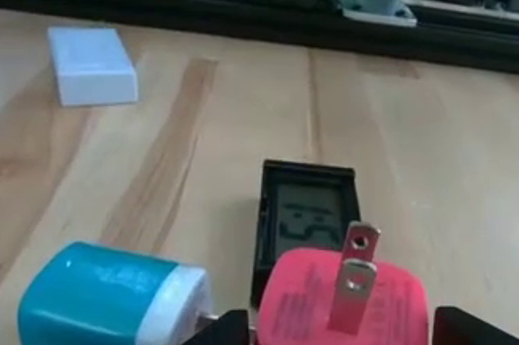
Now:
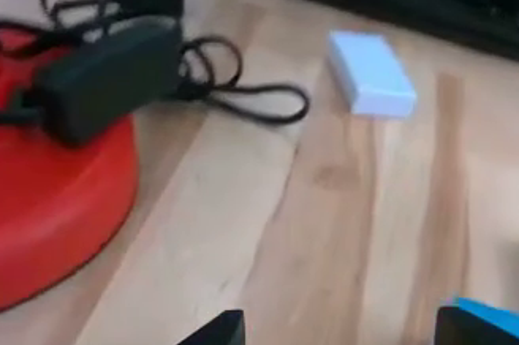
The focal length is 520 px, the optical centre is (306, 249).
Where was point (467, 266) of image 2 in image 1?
[166, 235]
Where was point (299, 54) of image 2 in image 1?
[17, 60]
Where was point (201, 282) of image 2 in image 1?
out of view
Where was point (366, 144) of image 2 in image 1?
[71, 132]
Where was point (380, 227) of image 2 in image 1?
[57, 210]
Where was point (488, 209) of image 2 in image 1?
[213, 175]
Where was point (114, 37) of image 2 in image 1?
out of view
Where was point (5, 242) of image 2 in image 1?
out of view
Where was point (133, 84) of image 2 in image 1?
out of view
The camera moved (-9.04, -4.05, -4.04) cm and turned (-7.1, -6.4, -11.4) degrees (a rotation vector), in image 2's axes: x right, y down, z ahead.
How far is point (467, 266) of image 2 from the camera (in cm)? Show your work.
Match in image 1: (166, 235)
Lens distortion: small
With the camera's turn undone = (166, 235) rotated by (7.1, 6.4, 11.4) degrees = (237, 150)
Disparity in x = 237 - 467 = -230 px
Pixels from centre = 237 - 306 = -69 px
Depth = (focal length * move right - pixels from centre * move ahead) / disparity = (520 * (-9.04) - (-69) * (-4.04)) / (-230) = (-4700.8 - 278.76) / (-230) = -4979.56 / (-230) = 21.7 cm
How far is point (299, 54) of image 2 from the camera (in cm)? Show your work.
Match in image 1: (17, 60)
Lens distortion: small
With the camera's turn undone = (17, 60) rotated by (7.1, 6.4, 11.4) degrees = (123, -54)
Disparity in x = 123 - 299 = -176 px
Pixels from centre = 123 - 306 = -183 px
Depth = (focal length * move right - pixels from centre * move ahead) / disparity = (520 * (-9.04) - (-183) * (-4.04)) / (-176) = (-4700.8 - 739.32) / (-176) = -5440.12 / (-176) = 30.9 cm
